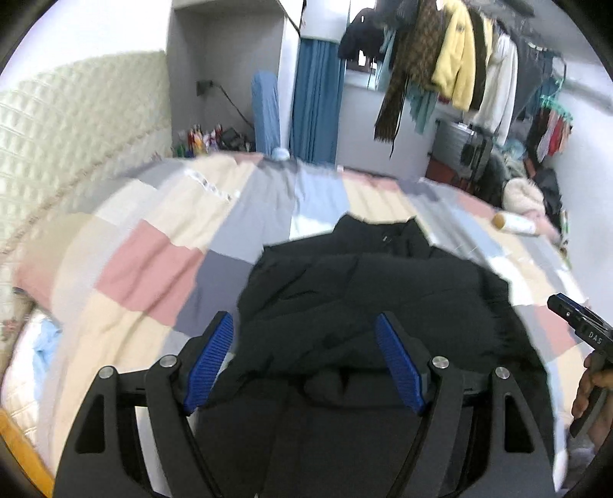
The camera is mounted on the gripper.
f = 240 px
Tell me which of the point at (182, 409) and the point at (423, 264) sits nearer to the lens. Answer: point at (182, 409)
camera to the point at (476, 341) distance pls
In metres, please. Answer: 0.214
What's the distance to the point at (157, 197) from the camera position, in metres? Answer: 0.462
Say which is nearer to the lens: the point at (504, 243) or the point at (494, 311). Answer: point at (494, 311)
What is the depth value of the point at (269, 167), in metres? Answer: 0.770
Estimate the true distance between the point at (504, 243) and the point at (494, 311). In metres, please. Answer: 0.572
What's the straight distance from the point at (269, 167) over to the point at (476, 341), in metres? Answer: 0.761
